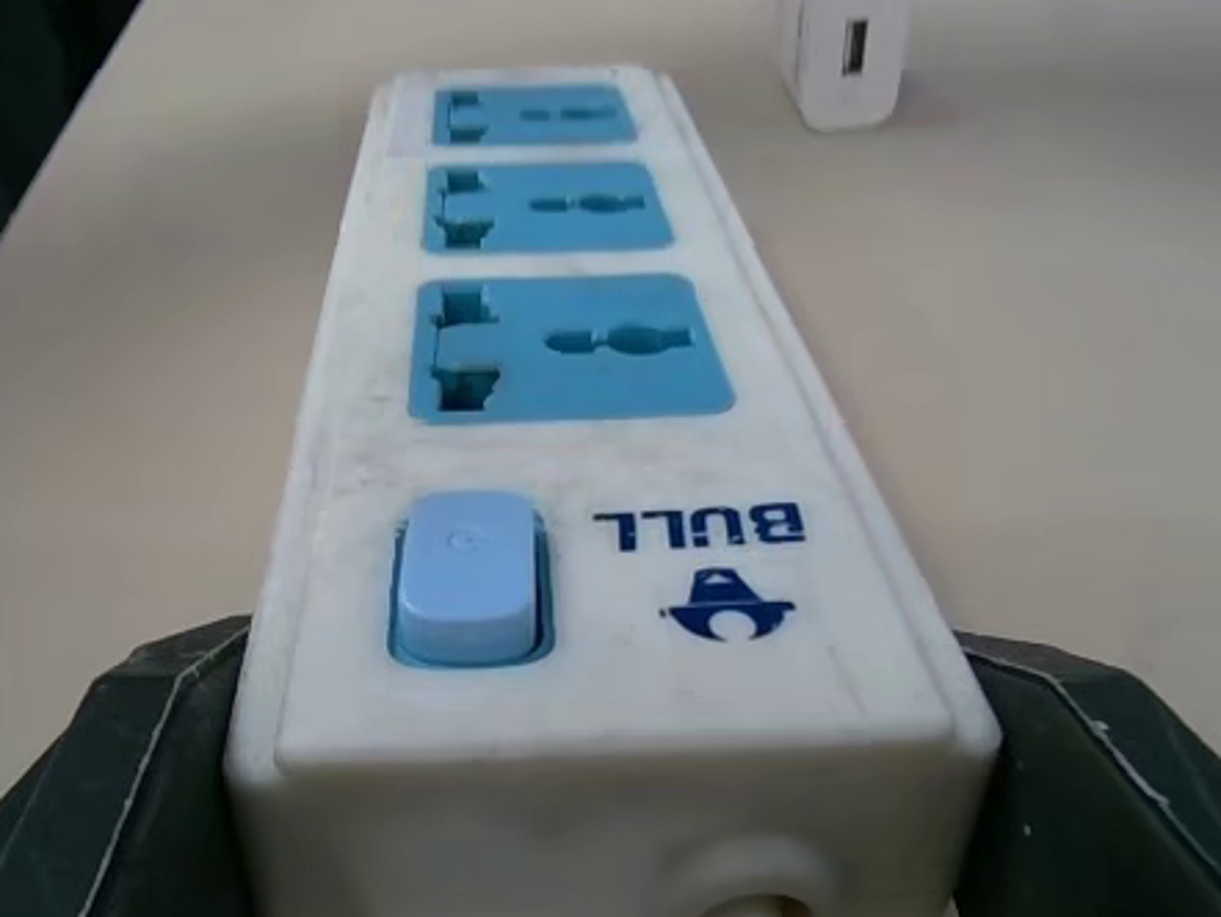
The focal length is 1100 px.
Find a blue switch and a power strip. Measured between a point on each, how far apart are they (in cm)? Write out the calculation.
Blue switch: at (470, 581), depth ≈ 8.1 cm
Power strip: at (606, 667), depth ≈ 7.9 cm
Gap across the image ≈ 1.2 cm
Depth gap = 8.1 − 7.9 = 0.2 cm
Straight-line distance = √(gap across the image² + depth gap²) = √(1.2² + 0.2²) = 1.2 cm
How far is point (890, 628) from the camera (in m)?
0.082
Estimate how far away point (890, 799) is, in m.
0.076
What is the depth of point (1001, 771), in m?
0.079
